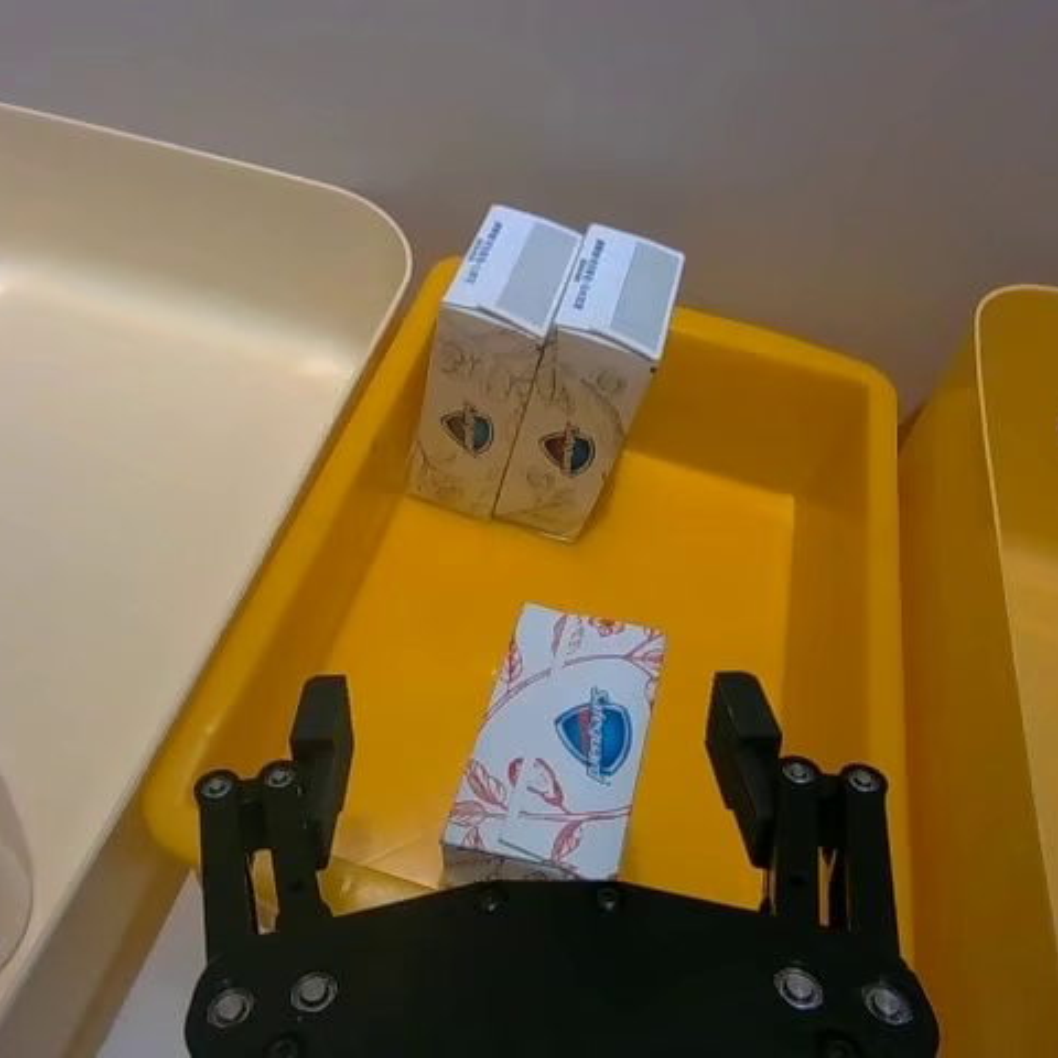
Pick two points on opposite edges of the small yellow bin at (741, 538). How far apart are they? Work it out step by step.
Physical size ≈ 19.0 cm
Edges: (251, 586), (897, 584)
Size in the image = √((897 - 251)² + (586 - 584)²) = 646 px
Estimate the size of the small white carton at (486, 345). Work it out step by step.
Physical size ≈ 11.1 cm
Edges: (436, 501), (530, 214)
Size in the image = √((530 - 436)² + (501 - 214)²) = 302 px
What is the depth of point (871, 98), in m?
0.267
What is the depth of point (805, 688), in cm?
29.1
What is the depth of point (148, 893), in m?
0.239
